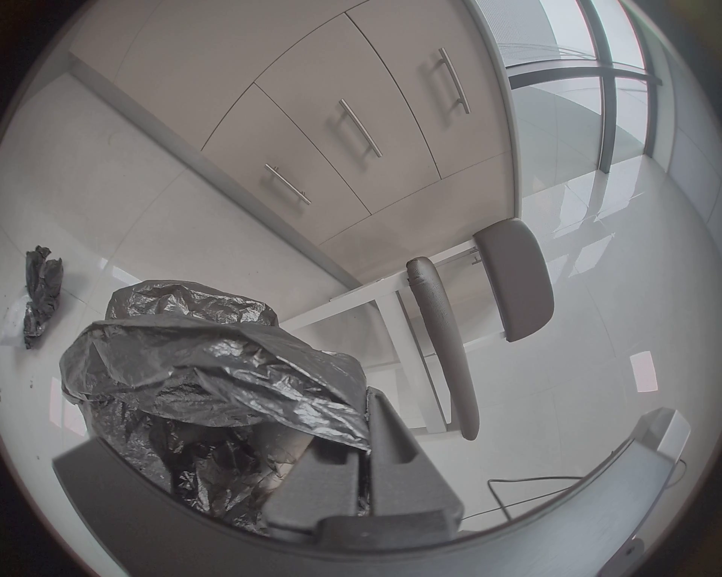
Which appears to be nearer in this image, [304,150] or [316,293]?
[304,150]

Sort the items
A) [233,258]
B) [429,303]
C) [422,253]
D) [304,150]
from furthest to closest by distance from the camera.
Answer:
[422,253]
[233,258]
[304,150]
[429,303]

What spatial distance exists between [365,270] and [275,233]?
37.4 cm

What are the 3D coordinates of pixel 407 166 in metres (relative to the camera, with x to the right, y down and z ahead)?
(0.116, -0.307, 0.432)

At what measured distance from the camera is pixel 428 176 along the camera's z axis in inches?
17.87

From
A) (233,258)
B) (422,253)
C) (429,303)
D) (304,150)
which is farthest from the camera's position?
(422,253)

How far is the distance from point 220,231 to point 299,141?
323mm

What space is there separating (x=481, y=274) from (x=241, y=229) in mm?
1013

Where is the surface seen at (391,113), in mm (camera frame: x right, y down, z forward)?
(65, -374, 323)

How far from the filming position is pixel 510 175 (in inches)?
16.74

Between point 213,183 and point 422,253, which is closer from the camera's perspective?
point 213,183

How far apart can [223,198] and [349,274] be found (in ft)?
1.823

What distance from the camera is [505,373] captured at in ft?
2.525

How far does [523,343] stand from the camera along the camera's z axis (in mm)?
776

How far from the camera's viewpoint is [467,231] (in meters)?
0.620

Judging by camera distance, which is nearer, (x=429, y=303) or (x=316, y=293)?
(x=429, y=303)

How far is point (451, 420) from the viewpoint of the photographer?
1.087ft

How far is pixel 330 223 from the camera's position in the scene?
0.578 metres

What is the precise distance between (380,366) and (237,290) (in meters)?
0.600

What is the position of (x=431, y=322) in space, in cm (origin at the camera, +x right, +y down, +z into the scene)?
(10.5, 5.0, 27.8)

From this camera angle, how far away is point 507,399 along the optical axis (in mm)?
712

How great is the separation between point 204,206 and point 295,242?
343mm

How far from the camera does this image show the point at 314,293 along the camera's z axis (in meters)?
0.738
